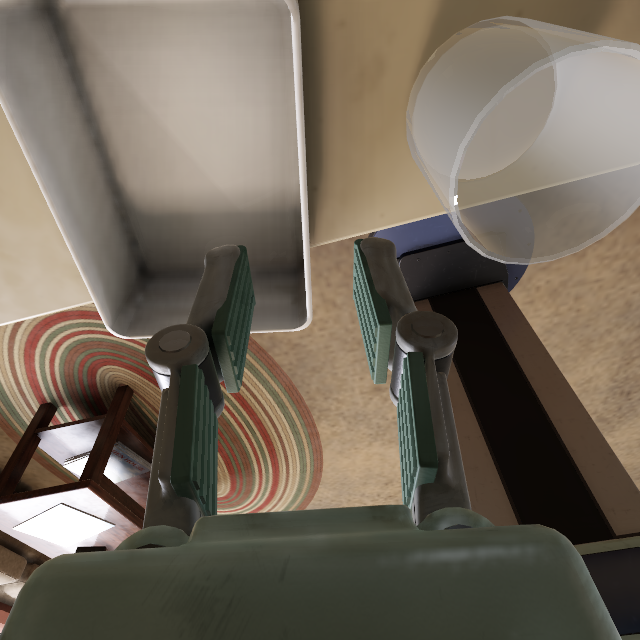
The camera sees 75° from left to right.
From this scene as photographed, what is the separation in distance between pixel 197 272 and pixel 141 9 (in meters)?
0.135

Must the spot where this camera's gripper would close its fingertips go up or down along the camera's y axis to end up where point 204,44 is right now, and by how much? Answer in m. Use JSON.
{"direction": "up", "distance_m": 0.117}

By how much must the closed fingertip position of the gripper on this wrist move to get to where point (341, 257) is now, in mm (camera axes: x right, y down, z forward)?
(74, -192, 1198)

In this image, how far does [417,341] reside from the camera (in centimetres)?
9.9

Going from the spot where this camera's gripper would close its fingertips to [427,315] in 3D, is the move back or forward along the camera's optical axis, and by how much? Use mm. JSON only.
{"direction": "back", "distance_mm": 30}

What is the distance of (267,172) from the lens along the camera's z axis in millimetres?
229

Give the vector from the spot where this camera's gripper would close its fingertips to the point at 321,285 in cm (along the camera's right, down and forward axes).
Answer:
(1.1, -10.8, 126.5)

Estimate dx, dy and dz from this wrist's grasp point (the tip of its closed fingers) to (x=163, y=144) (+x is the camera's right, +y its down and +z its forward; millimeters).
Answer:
(-76, -83, 81)

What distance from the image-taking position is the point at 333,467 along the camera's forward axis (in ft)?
7.049

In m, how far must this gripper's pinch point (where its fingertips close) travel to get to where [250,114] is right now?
0.124

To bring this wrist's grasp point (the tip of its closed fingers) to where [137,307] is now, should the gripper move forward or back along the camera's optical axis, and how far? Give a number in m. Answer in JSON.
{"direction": "forward", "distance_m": 0.108}

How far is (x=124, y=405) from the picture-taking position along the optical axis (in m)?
1.616

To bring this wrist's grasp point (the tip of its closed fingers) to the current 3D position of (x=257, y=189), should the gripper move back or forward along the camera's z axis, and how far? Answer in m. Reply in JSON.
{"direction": "forward", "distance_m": 0.099}

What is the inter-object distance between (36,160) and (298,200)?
12.4 centimetres

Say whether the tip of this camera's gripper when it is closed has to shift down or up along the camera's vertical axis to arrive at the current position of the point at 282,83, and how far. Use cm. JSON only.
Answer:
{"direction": "up", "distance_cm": 10.6}

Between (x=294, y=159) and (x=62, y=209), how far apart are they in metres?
0.114

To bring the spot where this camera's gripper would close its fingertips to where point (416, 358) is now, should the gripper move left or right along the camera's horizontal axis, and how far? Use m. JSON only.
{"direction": "right", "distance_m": 0.028}

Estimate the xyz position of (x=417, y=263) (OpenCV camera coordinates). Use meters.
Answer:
(0.247, -0.143, 1.057)

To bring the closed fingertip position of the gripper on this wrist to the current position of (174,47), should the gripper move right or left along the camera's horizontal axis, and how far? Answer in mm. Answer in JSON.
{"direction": "left", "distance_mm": 61}

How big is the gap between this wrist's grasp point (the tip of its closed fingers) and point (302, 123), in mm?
72
